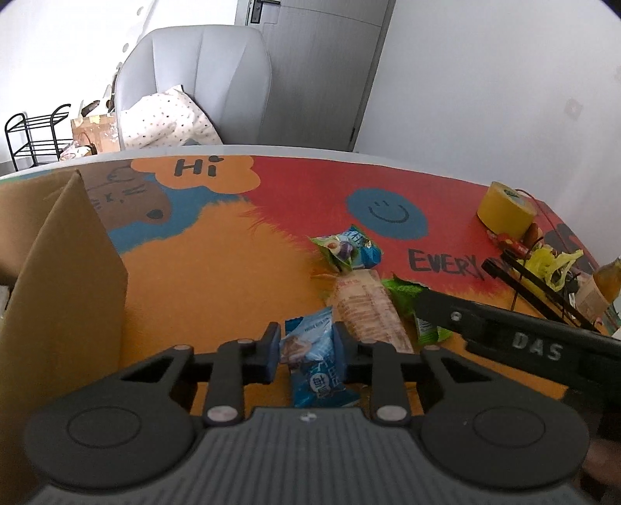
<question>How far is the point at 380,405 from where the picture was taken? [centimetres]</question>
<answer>Roughly 6.3 centimeters.</answer>
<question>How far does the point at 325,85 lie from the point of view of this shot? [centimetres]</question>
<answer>That's 157.2 centimeters.</answer>
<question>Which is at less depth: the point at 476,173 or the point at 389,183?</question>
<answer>The point at 389,183 sits closer.</answer>
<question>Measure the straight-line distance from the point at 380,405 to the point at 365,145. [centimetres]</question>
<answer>My estimate is 186.3 centimeters.</answer>
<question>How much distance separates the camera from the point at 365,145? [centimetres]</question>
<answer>About 172.2 centimeters from the camera.</answer>
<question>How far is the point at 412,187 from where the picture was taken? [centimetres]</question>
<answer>That's 36.5 centimeters.</answer>
